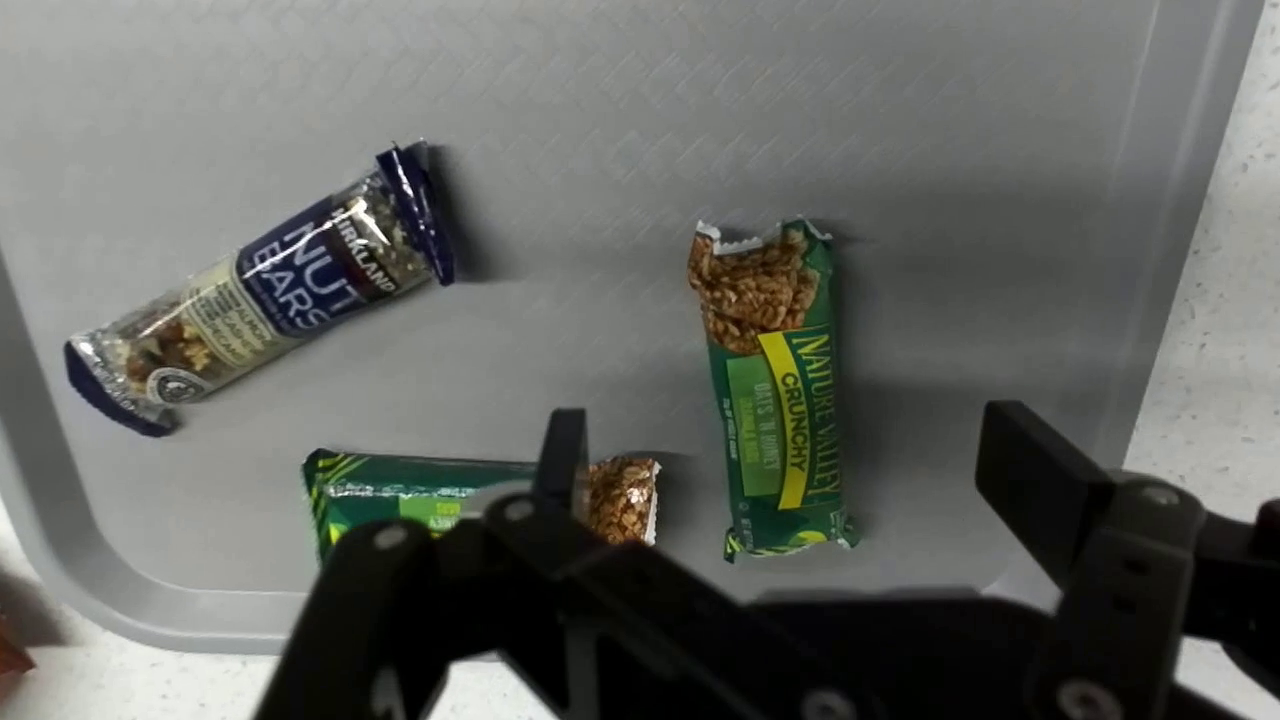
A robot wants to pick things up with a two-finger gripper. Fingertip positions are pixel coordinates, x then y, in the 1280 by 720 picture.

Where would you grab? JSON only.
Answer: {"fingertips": [[204, 228], [314, 369]]}

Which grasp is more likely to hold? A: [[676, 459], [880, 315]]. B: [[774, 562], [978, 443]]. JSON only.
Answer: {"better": "A", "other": "off_balance"}

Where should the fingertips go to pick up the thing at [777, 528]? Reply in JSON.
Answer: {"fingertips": [[687, 406], [861, 379]]}

